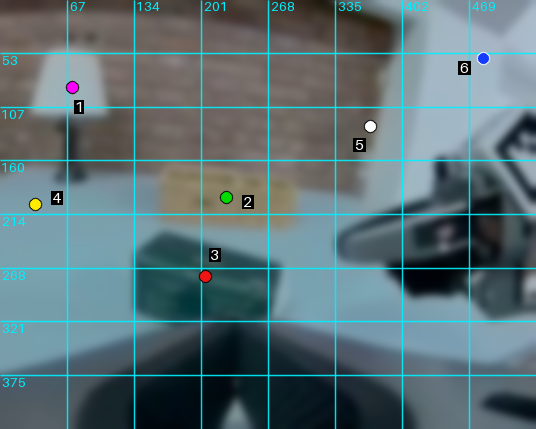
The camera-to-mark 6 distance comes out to 80.3 cm.
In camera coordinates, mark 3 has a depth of 28.2 cm.
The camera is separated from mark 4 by 51.0 cm.
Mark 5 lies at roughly 101.2 cm from the camera.
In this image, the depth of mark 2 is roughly 57.7 cm.
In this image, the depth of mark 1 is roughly 56.1 cm.
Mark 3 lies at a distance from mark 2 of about 31.3 cm.
